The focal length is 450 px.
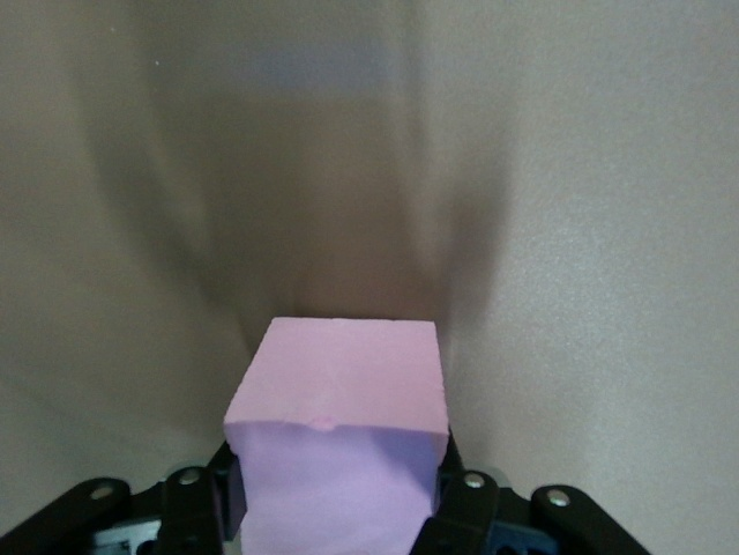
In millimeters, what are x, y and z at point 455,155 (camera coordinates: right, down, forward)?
(26, -40, 141)

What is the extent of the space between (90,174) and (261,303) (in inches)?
3.11

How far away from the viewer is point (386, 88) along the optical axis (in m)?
0.137

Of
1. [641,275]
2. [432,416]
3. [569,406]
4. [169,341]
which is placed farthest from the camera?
[169,341]

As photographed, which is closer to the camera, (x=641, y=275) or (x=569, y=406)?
(x=641, y=275)

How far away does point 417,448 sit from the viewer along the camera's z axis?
0.123 meters

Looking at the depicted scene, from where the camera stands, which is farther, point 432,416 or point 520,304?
point 520,304

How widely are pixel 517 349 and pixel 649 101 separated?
89 mm

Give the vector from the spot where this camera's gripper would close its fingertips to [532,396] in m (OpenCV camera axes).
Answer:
(0.071, -0.019, 0.006)

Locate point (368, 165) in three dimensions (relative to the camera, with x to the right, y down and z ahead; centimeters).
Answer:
(-0.1, -3.8, 14.7)

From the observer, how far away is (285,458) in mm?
125

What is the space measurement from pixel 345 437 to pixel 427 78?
10.7 centimetres

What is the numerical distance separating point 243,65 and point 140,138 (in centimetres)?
4.7

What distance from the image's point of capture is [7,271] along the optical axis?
0.190m

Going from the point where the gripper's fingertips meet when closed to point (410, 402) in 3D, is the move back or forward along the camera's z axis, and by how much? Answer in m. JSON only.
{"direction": "back", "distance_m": 0.034}

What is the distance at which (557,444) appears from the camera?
0.178 m

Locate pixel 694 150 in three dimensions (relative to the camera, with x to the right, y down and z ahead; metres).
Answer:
(0.094, -0.038, 0.129)

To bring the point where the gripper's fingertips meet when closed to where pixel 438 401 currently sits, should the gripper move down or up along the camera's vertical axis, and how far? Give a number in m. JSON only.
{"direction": "up", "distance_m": 0.027}

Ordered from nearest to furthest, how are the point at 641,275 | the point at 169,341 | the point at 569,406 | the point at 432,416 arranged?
1. the point at 432,416
2. the point at 641,275
3. the point at 569,406
4. the point at 169,341

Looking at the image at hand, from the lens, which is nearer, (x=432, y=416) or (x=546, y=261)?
(x=432, y=416)

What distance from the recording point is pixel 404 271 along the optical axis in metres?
0.159

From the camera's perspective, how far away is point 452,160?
0.142 metres

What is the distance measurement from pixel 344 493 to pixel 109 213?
0.134 m

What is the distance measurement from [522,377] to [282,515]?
0.097 m

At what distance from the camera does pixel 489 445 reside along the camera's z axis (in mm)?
183

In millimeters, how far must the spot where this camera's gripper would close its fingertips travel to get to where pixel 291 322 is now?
52

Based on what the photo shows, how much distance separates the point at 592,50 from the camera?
0.406ft
